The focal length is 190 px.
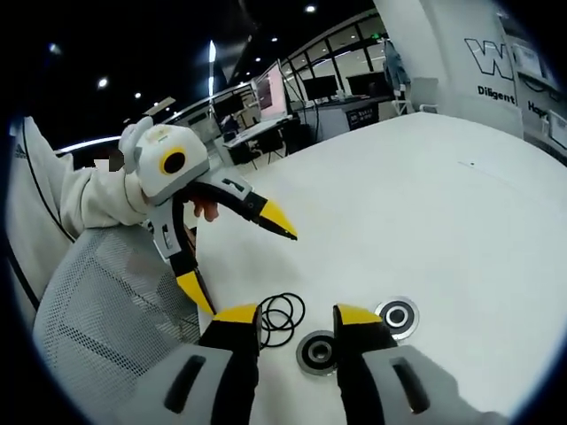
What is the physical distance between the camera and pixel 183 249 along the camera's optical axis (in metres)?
0.16

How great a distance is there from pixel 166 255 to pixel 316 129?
2.55m

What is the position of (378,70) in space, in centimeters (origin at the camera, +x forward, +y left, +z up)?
(227.1, -154.9, 261.9)

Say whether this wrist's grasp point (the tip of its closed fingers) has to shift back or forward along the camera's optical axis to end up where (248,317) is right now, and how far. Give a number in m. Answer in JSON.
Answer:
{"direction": "back", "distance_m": 0.034}

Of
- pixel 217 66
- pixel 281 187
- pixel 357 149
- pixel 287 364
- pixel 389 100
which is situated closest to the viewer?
pixel 287 364

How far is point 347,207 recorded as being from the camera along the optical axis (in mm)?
287

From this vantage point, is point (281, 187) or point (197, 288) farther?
point (281, 187)

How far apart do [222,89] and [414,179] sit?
5913mm

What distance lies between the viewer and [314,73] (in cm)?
365.6

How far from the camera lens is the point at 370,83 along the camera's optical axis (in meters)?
1.79

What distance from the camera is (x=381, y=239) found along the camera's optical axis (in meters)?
0.21

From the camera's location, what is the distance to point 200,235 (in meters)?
0.37

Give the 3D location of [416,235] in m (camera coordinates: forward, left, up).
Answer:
(0.198, -0.158, -0.021)

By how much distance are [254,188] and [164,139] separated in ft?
1.15

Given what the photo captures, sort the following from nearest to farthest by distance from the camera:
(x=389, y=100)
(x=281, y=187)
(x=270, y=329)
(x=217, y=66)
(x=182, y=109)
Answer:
(x=270, y=329) → (x=281, y=187) → (x=389, y=100) → (x=217, y=66) → (x=182, y=109)

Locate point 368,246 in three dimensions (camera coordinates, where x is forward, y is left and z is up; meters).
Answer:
(0.215, -0.094, -0.035)

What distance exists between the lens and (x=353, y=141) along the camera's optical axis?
542 millimetres

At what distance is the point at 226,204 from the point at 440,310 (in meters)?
0.25

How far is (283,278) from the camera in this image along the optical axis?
0.717ft

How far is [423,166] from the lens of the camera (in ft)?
1.02

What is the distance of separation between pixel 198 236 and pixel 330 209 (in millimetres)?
279

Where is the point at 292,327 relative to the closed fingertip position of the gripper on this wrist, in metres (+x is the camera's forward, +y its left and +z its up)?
(0.037, 0.002, -0.045)

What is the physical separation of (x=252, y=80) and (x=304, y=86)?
3.48 metres

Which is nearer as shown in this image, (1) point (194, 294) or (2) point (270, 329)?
(1) point (194, 294)

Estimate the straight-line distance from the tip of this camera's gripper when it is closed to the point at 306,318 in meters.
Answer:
0.06

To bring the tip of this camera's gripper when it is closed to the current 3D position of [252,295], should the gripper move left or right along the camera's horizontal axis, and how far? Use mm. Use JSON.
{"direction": "left", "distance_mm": 51}

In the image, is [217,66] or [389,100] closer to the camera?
[389,100]
